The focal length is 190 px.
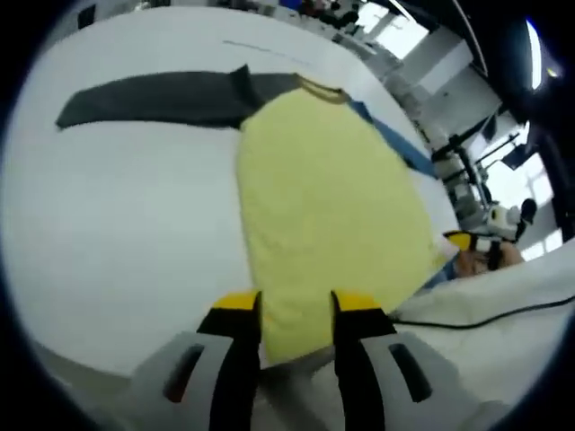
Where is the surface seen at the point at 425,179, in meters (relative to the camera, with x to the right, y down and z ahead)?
(0.368, -0.088, 0.443)

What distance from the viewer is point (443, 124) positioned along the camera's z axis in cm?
313.9

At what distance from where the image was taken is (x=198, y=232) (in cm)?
14.5

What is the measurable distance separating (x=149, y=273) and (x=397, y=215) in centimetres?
33.9

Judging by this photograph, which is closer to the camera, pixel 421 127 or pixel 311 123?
pixel 311 123

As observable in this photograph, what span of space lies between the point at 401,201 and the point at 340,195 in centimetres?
15.7

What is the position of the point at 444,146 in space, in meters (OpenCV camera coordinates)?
(0.719, -0.306, 0.672)

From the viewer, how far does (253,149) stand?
0.204m

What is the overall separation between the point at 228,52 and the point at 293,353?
19.44 inches

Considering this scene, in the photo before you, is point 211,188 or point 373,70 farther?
point 373,70

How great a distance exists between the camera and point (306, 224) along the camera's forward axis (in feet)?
0.649

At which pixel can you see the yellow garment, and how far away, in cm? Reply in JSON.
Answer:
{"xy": [328, 206], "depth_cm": 22.1}

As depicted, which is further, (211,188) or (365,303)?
(211,188)

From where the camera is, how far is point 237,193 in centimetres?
17.6

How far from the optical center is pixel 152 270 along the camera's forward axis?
0.373ft

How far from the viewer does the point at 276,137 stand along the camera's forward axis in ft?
0.744

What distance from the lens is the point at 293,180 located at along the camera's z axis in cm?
21.2

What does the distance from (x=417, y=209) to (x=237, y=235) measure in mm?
354
